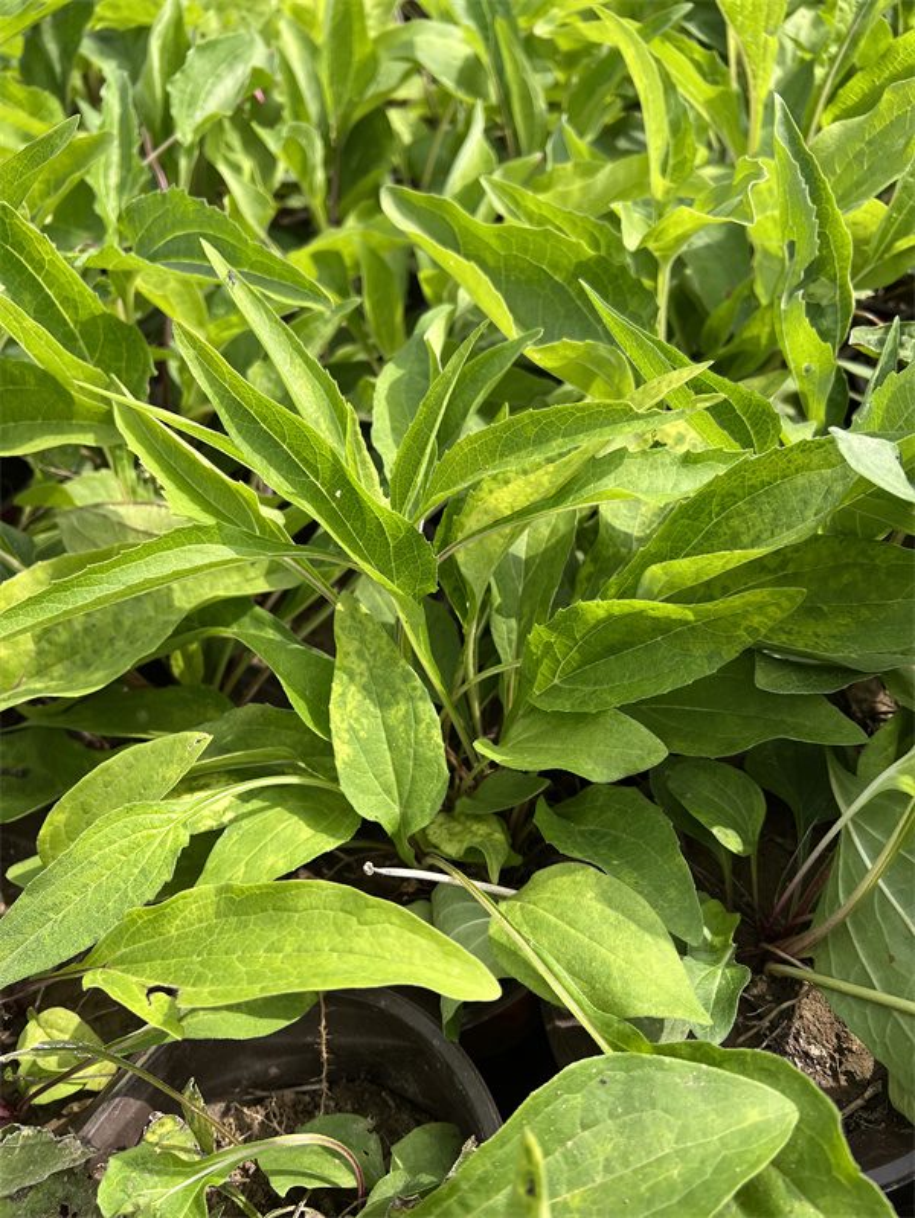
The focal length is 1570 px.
- Say the depth of the green stem at pixel (523, 950).
A) 239 millimeters B) 474 millimeters
- B
- How far is the lance-shaped leaf at pixel (282, 947) from me, looking through this camera?
A) 461 millimeters B) 293 millimeters
- A
- How far away from the viewer does the black plastic pot at pixel (296, 1060) sit?
A) 546 millimeters B) 262 millimeters C) 378 millimeters D) 788 millimeters
- A
- Distance of the spot at (282, 851) from the lens?
A) 322 millimeters B) 131 millimeters C) 504 millimeters D) 205 millimeters
- C
- Which is further off, the spot at (141, 240) or the spot at (586, 459)?
A) the spot at (586, 459) B) the spot at (141, 240)
- B
